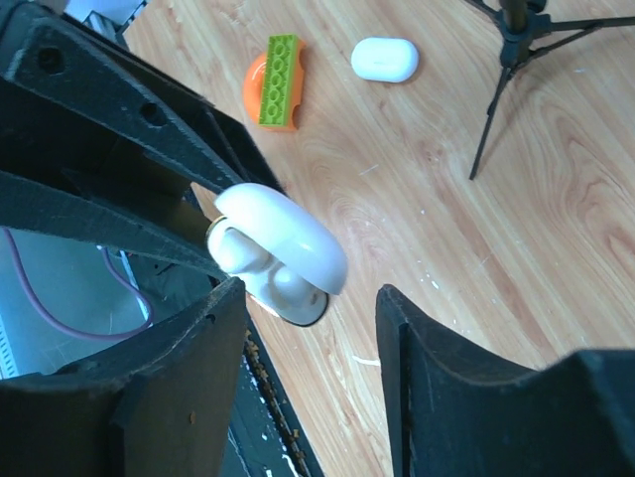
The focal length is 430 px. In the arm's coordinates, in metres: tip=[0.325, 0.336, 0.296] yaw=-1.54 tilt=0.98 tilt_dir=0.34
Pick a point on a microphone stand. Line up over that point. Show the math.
Microphone stand: pixel (522, 24)
Spot straight below the gripper: (310, 287)
Gap right in the image ≈ 0.070 m
Gap up in the image ≈ 0.170 m
Image right, in the arm's axes = (cos(yaw), sin(yaw)) = (cos(-1.54), sin(-1.54)) = (0.031, -1.000)
Image up, in the arm's axes = (-sin(yaw), cos(yaw)) = (1.000, 0.031)
Move = gap right · image right + gap up · image up = 0.070 · (0.031, -1.000) + 0.170 · (1.000, 0.031) = (0.172, -0.065) m
Target = tip + move = (0.325, 0.336) + (0.172, -0.065) = (0.497, 0.271) m
Distance to move = √(0.172² + (-0.065)²) = 0.184 m
Lined up before the move (within 0.02 m)? 0.184 ≥ 0.02, so no
